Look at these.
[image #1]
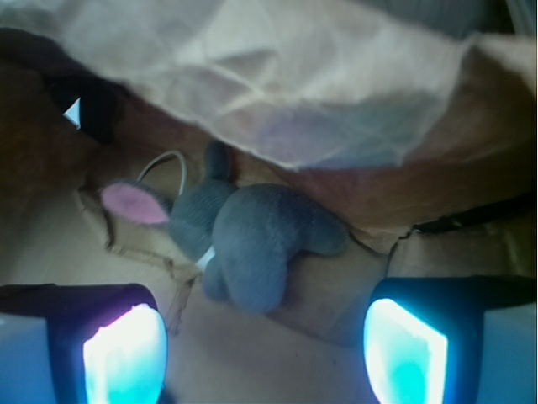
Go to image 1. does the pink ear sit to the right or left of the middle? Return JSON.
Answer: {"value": "left"}
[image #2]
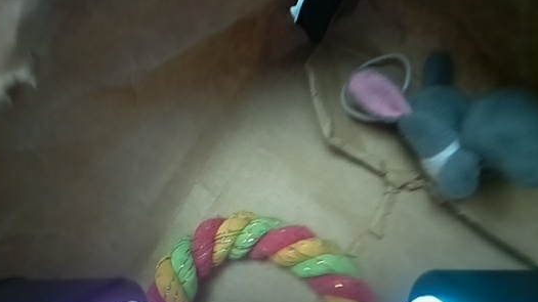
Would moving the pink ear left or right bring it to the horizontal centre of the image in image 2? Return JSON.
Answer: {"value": "left"}
